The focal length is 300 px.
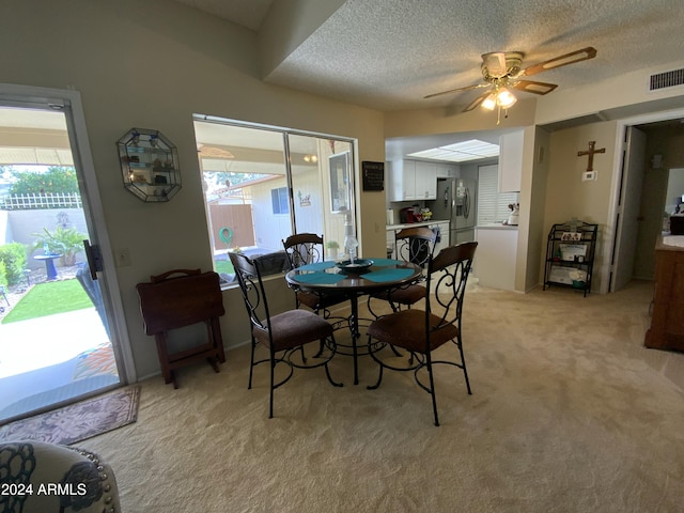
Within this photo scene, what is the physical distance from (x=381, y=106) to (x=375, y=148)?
0.48 meters

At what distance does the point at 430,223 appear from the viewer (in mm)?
6129

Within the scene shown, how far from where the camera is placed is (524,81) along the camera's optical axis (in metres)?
2.38

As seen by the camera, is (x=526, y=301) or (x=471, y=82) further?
(x=526, y=301)

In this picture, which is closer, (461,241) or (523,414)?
(523,414)

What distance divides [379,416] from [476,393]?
68 cm

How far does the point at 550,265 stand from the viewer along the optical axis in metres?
4.06

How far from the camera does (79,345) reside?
7.55 feet

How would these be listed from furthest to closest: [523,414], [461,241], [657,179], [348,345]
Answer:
[461,241] → [657,179] → [348,345] → [523,414]

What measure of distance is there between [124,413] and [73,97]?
81.4 inches

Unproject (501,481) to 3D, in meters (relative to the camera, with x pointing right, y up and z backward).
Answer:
(0.74, -1.04, -1.36)

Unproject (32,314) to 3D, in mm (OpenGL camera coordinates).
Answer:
(-2153, -405, -2057)

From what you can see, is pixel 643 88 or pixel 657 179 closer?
pixel 643 88

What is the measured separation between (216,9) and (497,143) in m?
4.01

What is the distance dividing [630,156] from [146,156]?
5.12m

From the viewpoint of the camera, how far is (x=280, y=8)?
2.28 meters

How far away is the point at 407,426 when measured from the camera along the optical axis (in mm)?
1712

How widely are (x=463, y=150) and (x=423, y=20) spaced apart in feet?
12.7

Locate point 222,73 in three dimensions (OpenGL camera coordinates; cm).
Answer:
(-100, 153, -247)

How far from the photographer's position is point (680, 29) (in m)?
2.10

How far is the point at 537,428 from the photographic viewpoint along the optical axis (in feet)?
5.44

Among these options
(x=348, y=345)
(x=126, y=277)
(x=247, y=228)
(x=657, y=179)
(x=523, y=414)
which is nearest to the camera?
(x=523, y=414)

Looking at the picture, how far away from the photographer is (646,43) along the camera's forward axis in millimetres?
2283
